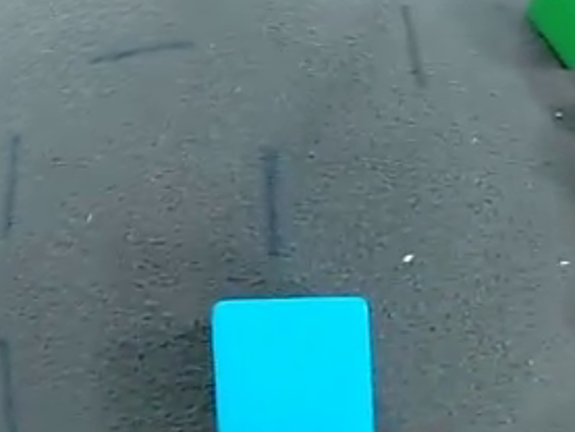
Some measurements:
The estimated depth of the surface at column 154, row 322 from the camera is 107 mm.
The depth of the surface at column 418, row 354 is 105 mm.
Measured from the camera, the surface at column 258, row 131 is 123 mm away.
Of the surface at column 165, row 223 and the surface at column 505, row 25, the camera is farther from the surface at column 505, row 25.
